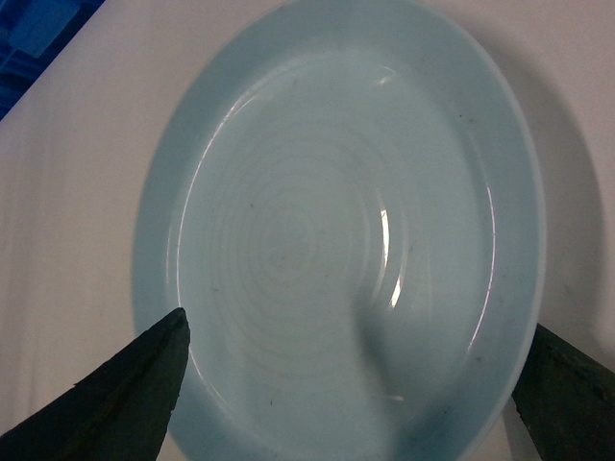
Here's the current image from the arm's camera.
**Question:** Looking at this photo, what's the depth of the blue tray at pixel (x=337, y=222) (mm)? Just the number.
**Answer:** 132

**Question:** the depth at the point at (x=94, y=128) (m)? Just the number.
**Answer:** 0.290

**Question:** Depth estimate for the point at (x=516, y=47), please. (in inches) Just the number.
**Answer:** 4.2

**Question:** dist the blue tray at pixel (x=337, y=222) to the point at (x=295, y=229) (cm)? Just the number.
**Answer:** 2.0

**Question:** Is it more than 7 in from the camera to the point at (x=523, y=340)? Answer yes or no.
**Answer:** No.

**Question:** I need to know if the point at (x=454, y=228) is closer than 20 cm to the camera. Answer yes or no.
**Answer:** Yes.

